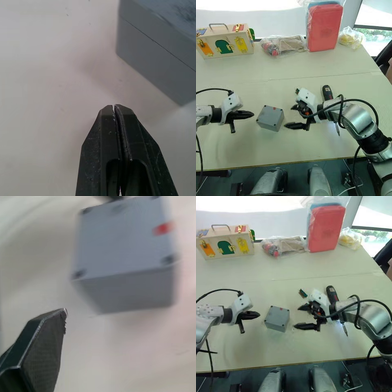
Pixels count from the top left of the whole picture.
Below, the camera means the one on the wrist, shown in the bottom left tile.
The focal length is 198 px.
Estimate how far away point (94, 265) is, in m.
0.130
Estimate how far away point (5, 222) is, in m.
0.282
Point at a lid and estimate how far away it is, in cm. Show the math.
Position in the image: (122, 237)
Edge pixels: (77, 242), (169, 230)
Size in the image = √((169 − 77)² + (242 − 230)²) = 93 px
Real size ≈ 6.5 cm
Distance from the camera = focal length × real size ÷ size in the image = 198 × 6.5 ÷ 93 = 13.8 cm
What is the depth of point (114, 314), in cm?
17.1
